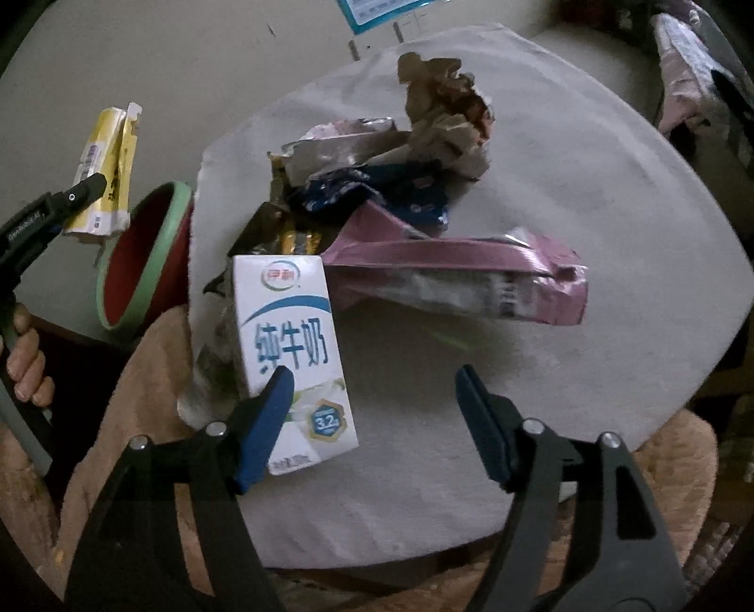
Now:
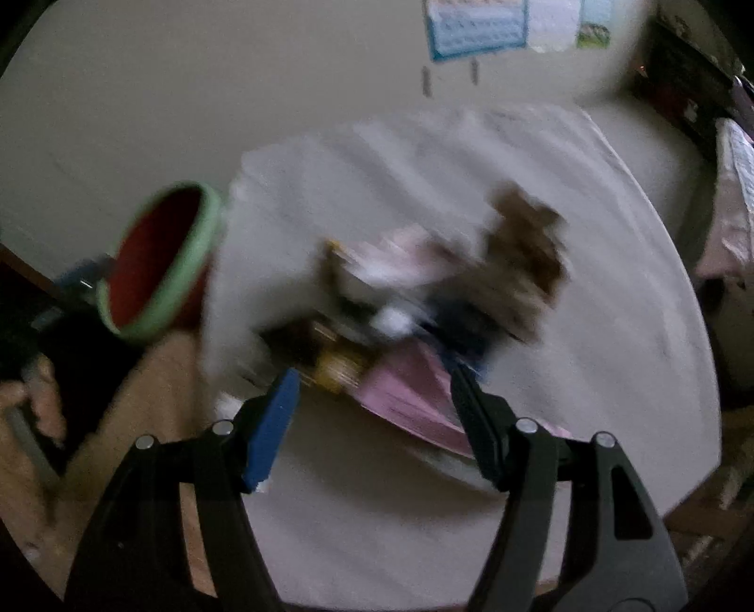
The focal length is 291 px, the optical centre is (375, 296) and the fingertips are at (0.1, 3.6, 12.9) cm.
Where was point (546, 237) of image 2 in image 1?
[450, 76]
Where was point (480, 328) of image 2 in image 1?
[429, 183]
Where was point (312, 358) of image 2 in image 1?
[268, 238]
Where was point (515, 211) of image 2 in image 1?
[419, 73]
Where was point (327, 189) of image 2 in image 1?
[275, 142]
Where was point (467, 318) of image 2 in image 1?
[414, 179]
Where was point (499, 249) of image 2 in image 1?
[422, 112]
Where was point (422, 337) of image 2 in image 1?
[372, 197]
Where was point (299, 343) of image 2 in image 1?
[256, 231]
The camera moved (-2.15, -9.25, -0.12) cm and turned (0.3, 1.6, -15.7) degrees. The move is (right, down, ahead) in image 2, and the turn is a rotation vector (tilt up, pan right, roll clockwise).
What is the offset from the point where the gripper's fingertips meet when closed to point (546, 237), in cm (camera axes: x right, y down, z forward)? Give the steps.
In image 1: (450, 76)
Lens distortion: too large to triangulate
Depth ≈ 15.0 cm
Right of the camera ≈ 10.3 cm
Down from the camera ≈ -3.5 cm
From the fingertips = (right, down, depth) - fingertips = (10.3, -3.5, 15.0) - (0.1, 3.6, 12.9) = (10.2, -7.1, 2.1) cm
Between the fingers? no
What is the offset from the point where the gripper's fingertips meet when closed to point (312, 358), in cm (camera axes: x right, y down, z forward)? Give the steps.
In image 1: (268, 238)
Lens distortion: small
Corrected for the turn = (268, 238) rotated by (-0.3, -1.6, 15.7) degrees = (279, 211)
Disparity in y = 211 - 358 = -147 px
Pixels from centre = 211 - 296 = -85 px
Depth = (focal length * move down - pixels from centre * move ahead) / disparity = (291 * (-9.25) - (-85) * (-0.12)) / (-147) = (-2691.75 - 10.2) / (-147) = -2701.95 / (-147) = 18.4 cm
Right of the camera ≈ -4.1 cm
Down from the camera ≈ 4.1 cm
From the fingertips = (right, down, depth) - fingertips = (-4.1, 4.1, 18.4) - (0.1, 3.6, 12.9) = (-4.2, 0.5, 5.5) cm
Between the fingers? no
